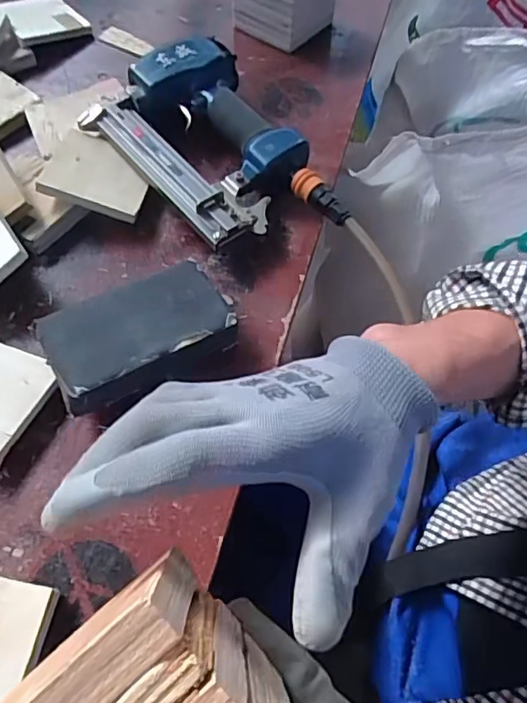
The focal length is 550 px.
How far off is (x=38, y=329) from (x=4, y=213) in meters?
0.14

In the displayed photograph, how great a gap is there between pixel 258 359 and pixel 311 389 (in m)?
0.20

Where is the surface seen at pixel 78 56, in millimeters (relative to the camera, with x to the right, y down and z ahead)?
(-213, -339, 633)

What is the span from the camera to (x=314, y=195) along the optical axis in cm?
50.3

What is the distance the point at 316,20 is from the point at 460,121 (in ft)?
0.75

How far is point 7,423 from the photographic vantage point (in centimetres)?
39.5

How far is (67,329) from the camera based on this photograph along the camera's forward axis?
39.9cm

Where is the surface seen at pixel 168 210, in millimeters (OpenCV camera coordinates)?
(-89, -133, 519)

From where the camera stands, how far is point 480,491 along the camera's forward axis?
44.4cm

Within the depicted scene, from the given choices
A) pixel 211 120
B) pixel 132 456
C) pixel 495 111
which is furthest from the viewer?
pixel 495 111

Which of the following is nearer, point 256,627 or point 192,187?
point 256,627

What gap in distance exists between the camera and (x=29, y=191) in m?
0.50

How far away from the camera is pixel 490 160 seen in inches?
18.71

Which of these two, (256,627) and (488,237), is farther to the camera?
(488,237)

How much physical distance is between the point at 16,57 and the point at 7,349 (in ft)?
1.23

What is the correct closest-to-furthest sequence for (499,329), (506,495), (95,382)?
1. (499,329)
2. (95,382)
3. (506,495)

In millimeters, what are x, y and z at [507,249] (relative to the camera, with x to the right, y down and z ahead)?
(257, -107, 580)

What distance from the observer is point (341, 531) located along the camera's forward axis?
0.753ft

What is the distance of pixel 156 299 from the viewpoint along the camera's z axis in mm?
423

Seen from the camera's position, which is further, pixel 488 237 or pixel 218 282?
pixel 488 237

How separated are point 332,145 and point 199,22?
0.26 meters

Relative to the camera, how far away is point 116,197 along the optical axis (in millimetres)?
494

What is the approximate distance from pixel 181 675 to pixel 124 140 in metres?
0.47
